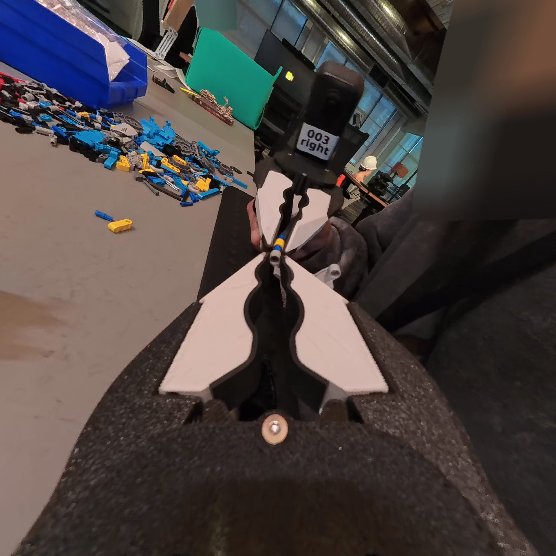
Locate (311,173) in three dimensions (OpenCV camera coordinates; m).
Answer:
(0.034, -0.107, 0.239)

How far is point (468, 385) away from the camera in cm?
17.0

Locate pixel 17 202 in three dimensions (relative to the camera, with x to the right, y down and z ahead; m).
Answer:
(-0.232, -0.067, 0.208)

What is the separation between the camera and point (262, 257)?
4.99 inches

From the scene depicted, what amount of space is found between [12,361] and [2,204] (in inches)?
5.99

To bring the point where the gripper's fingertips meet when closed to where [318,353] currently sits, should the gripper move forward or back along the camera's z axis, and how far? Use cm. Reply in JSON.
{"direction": "back", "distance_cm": 7.9}

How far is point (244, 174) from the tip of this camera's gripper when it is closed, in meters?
0.56

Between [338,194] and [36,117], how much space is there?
39.8 centimetres

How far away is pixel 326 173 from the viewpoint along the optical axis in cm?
25.2

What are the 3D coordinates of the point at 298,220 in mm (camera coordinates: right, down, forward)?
(15, -44, 178)

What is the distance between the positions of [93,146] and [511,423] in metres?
0.52

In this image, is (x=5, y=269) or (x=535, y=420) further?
(x=5, y=269)

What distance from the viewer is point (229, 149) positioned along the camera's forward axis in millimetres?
745

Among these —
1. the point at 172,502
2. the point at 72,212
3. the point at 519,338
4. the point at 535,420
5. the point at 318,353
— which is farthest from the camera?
the point at 72,212

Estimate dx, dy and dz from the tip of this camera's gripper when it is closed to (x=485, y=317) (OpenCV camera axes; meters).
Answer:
(0.160, 0.045, 0.027)

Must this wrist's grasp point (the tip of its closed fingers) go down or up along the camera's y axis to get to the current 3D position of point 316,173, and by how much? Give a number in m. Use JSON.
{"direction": "up", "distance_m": 0.095}

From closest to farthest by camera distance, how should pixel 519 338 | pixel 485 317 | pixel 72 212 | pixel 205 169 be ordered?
pixel 519 338 < pixel 485 317 < pixel 72 212 < pixel 205 169

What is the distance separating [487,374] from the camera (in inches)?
6.41

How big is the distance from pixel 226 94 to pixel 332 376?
1515mm

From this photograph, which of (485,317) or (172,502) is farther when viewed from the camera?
(485,317)

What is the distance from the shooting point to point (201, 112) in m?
0.92

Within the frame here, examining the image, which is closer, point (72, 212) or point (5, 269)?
point (5, 269)

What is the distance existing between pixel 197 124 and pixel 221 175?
36.2 centimetres

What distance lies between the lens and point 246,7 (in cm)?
500.0

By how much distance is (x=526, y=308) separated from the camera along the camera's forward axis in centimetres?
15.9

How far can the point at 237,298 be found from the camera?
9.6 centimetres

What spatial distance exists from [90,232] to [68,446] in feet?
0.60
